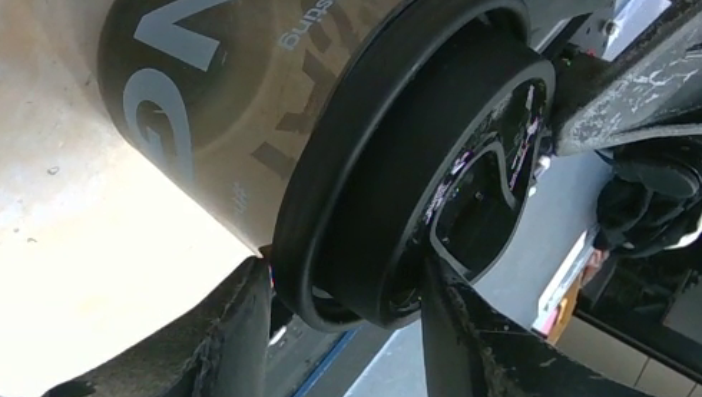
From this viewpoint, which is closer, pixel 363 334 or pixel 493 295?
pixel 363 334

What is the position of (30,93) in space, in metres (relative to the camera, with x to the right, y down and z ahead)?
(-0.086, -0.028, 0.164)

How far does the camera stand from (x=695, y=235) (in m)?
0.887

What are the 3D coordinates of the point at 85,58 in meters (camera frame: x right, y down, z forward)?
(-0.075, -0.039, 0.172)

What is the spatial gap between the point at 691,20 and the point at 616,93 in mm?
22

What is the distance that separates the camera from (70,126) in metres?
0.177

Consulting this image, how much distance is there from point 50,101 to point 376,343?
303mm

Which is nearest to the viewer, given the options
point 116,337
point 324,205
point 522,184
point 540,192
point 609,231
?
point 324,205

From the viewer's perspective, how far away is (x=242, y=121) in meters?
0.131

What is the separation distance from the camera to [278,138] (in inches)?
4.94

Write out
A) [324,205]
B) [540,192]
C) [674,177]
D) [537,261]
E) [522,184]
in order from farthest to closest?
[537,261] → [540,192] → [674,177] → [522,184] → [324,205]

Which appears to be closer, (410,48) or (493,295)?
(410,48)

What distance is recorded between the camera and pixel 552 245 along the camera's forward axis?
731 millimetres

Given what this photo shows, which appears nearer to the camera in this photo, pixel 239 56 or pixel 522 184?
pixel 239 56

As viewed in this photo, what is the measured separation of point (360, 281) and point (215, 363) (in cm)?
4.3

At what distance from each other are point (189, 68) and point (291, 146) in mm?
37

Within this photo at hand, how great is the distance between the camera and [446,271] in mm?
132

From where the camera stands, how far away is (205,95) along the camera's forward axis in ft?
0.453

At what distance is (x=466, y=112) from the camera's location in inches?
4.58

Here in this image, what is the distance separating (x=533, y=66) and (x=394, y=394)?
422mm

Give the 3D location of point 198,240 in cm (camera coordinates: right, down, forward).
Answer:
(-6.0, 1.6, 24.4)

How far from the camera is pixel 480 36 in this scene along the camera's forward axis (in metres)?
0.124

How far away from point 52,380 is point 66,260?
0.161 ft
